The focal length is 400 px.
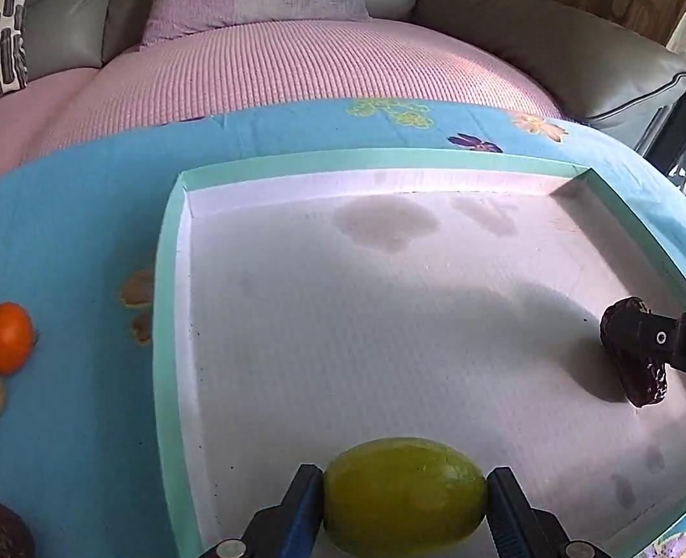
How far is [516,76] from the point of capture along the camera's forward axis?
0.52 metres

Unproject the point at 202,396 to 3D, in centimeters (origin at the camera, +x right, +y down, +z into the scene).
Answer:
(-5.7, 4.4, 14.7)

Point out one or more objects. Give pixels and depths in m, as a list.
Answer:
- tray (169, 329): 0.140 m

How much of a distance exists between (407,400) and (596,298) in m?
0.14

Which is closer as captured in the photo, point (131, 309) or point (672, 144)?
point (131, 309)

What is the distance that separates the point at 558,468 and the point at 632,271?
0.17 metres

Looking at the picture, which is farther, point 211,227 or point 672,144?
point 672,144

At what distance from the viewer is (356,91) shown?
16.25 inches

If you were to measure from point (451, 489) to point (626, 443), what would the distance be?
0.389ft

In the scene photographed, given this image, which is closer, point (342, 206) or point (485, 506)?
point (485, 506)

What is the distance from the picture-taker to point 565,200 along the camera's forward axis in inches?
10.92

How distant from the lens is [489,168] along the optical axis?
0.828 ft

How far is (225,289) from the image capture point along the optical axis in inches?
7.28

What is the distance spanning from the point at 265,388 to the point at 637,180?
43.5cm

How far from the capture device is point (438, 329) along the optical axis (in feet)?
0.58

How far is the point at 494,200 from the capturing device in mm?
257

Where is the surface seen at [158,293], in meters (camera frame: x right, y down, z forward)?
(-0.073, 0.002, 0.146)

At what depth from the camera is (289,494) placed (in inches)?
3.57
